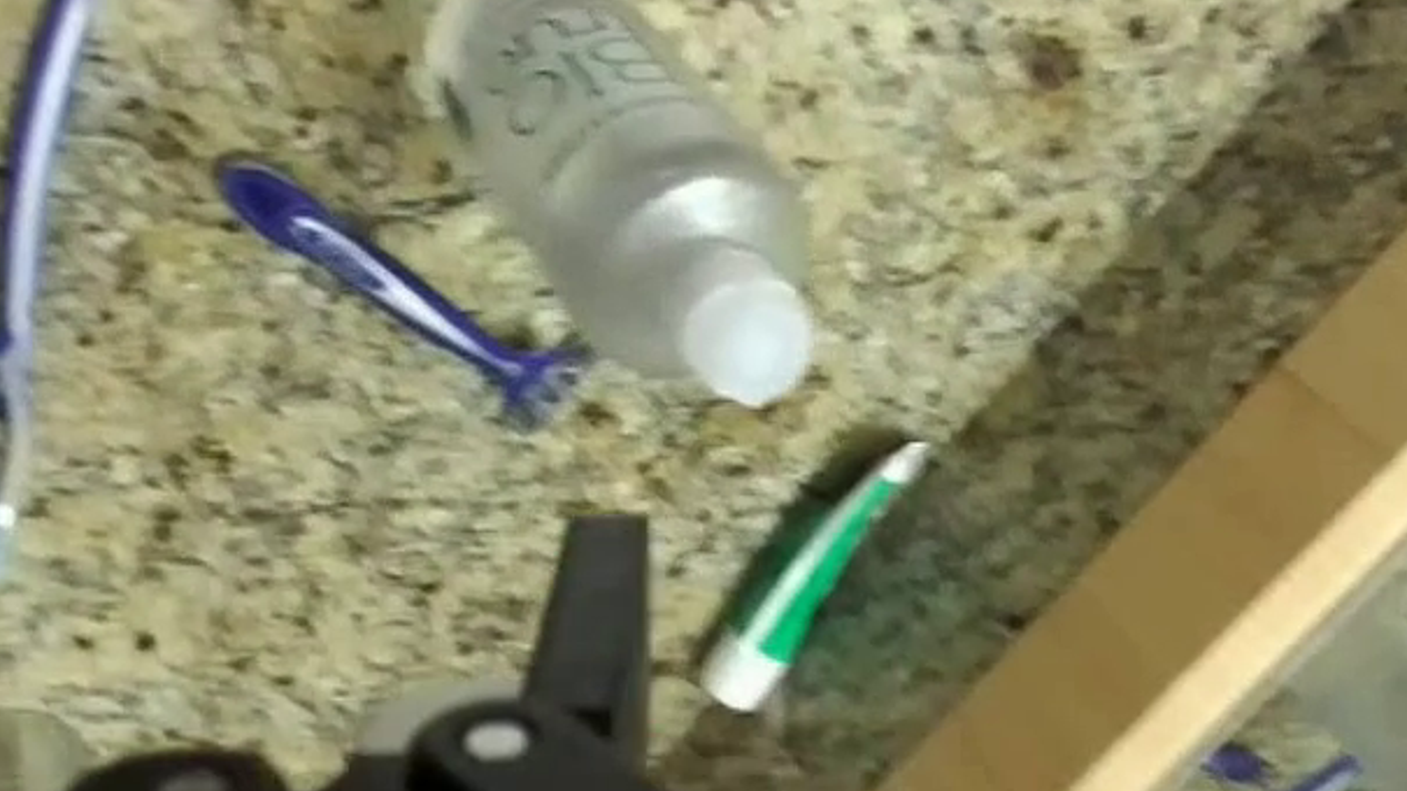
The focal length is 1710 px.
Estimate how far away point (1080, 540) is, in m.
0.557
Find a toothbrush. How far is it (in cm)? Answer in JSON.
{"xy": [529, 375], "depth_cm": 51.4}
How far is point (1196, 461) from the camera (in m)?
0.540
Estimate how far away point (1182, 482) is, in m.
0.540
